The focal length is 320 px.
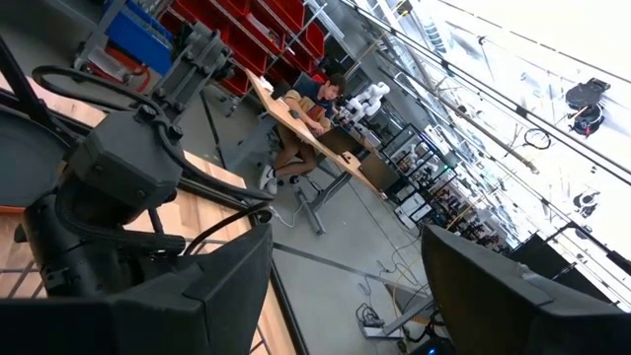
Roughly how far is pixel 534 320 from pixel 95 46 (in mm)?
2733

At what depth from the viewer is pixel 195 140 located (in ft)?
9.087

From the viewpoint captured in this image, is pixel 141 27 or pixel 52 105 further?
pixel 141 27

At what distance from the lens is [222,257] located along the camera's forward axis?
0.250 ft

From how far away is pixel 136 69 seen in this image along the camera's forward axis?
93.53 inches

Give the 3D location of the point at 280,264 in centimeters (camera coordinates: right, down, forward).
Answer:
(-26.3, 66.4, 242.3)

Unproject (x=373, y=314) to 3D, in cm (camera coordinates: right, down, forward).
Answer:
(51.9, 121.9, 282.3)

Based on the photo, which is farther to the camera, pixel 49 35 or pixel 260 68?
pixel 260 68

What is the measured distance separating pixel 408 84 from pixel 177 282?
5811mm

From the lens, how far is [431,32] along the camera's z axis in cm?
497.6

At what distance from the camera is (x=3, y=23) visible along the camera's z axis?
200.6 cm

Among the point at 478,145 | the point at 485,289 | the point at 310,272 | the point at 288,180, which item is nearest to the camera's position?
the point at 485,289

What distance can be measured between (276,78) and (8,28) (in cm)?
235.6

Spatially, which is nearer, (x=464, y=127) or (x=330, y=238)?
(x=330, y=238)

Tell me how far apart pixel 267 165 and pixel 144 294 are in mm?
3380

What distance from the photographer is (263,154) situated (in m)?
3.425

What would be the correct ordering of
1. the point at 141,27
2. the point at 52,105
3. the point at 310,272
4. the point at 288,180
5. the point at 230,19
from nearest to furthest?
the point at 52,105 < the point at 141,27 < the point at 310,272 < the point at 230,19 < the point at 288,180

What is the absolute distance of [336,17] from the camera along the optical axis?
5094mm

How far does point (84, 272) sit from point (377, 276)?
3.673 metres

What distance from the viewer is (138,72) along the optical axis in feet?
7.870

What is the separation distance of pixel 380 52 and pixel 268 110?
12.532ft

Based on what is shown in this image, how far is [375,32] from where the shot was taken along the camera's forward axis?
5.332m

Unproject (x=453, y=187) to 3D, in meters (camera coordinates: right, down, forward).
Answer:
(2.167, 0.162, 4.970)
